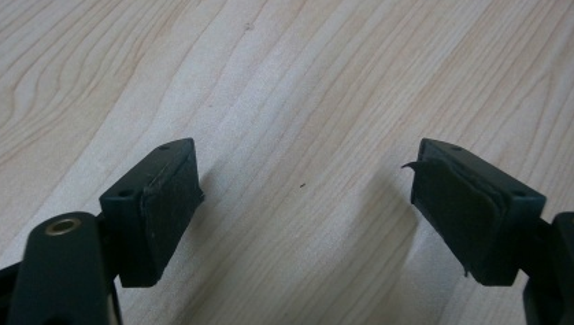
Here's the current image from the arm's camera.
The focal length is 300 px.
camera-to-pixel (219, 236) distance: 9.7 cm
pixel (432, 311) camera distance: 9.3 cm
viewer distance to pixel (455, 136): 11.4 cm
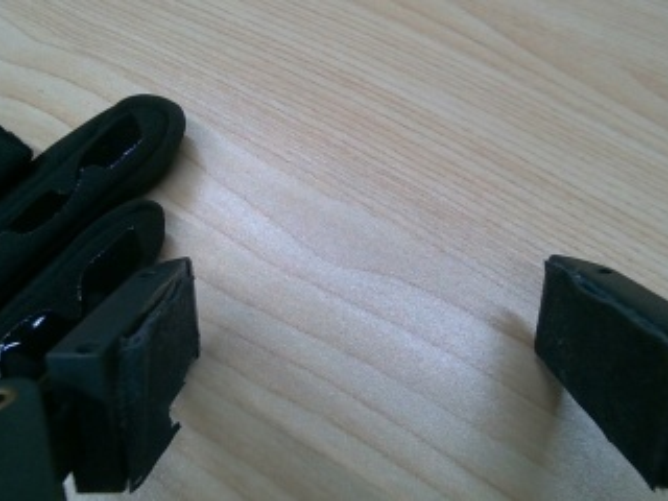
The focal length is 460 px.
camera-to-pixel (506, 449) distance: 9.4 cm
pixel (278, 113) camera distance: 13.9 cm
viewer distance to pixel (94, 264): 9.9 cm
